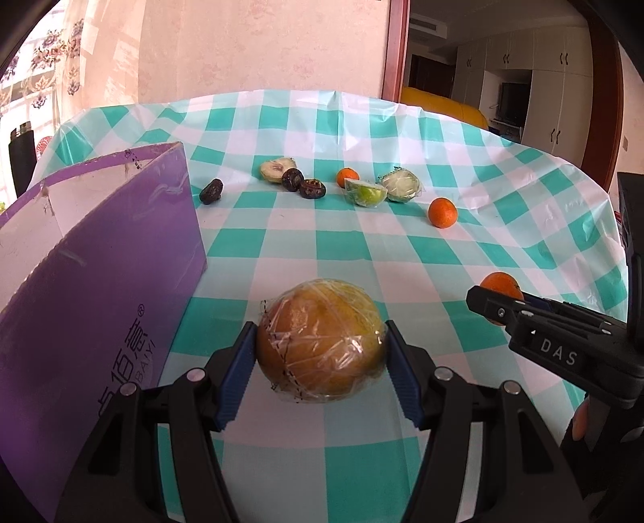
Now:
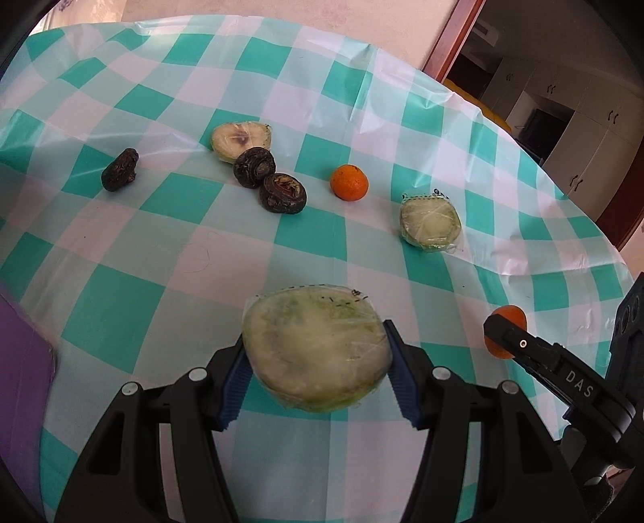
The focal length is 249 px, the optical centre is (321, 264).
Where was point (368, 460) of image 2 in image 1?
[388, 276]
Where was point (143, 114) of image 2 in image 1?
[211, 162]
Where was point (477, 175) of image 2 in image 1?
[433, 152]
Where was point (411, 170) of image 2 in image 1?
[385, 163]
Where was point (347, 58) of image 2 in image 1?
[324, 104]
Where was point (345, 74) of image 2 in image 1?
[326, 116]
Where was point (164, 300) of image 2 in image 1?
[267, 233]
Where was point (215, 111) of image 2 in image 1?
[254, 157]
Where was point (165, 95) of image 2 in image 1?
[218, 151]
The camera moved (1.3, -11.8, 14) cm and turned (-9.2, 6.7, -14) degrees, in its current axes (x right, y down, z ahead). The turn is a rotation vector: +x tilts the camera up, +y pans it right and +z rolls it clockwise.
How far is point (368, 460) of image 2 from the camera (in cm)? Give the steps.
Match in image 1: (388, 276)
Lens distortion: too large to triangulate
Depth by eye: about 10.0 cm
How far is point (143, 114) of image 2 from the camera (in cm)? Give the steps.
Match in image 1: (211, 162)
Lens distortion: too large to triangulate
Depth by eye: about 17.3 cm
